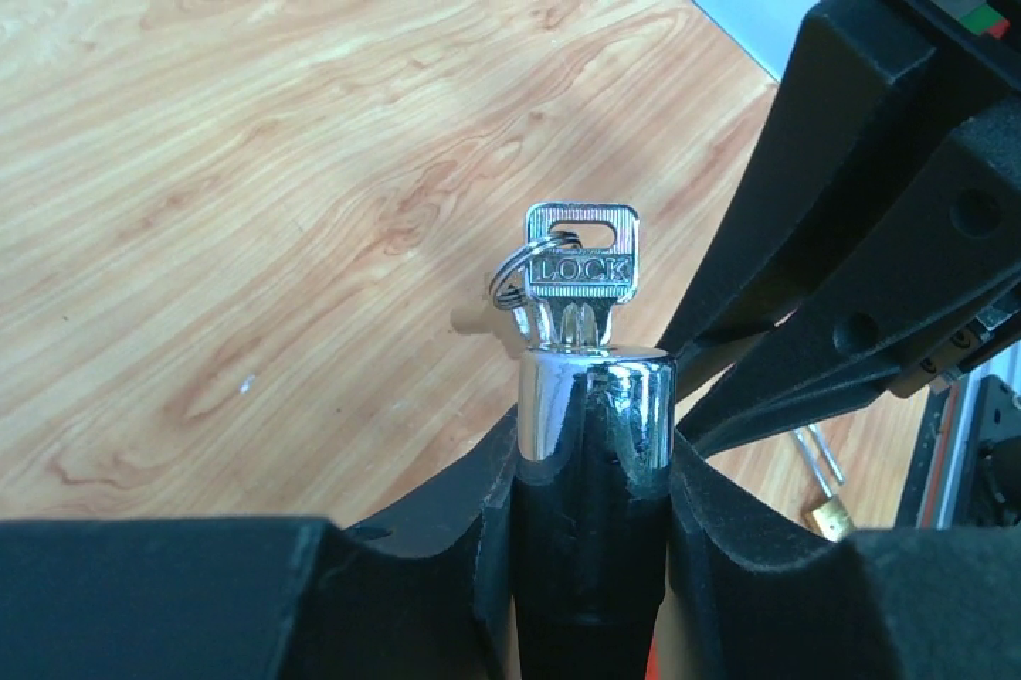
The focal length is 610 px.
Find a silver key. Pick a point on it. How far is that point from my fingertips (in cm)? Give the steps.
Where the fingertips would meet: pixel (592, 422), depth ≈ 14.9 cm
Silver key: pixel (582, 279), depth ≈ 9.8 cm
Forward = object depth − fingertip depth = 9.8 − 14.9 = -5.1 cm
Right of the fingertips ≈ -0.1 cm
Down from the fingertips ≈ -2.9 cm
Straight-line distance = √(forward² + right² + down²) = √((-5.1)² + (-0.1)² + (-2.9)²) = 5.9 cm
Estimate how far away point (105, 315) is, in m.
0.261
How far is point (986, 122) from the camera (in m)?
0.089
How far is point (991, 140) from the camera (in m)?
0.088
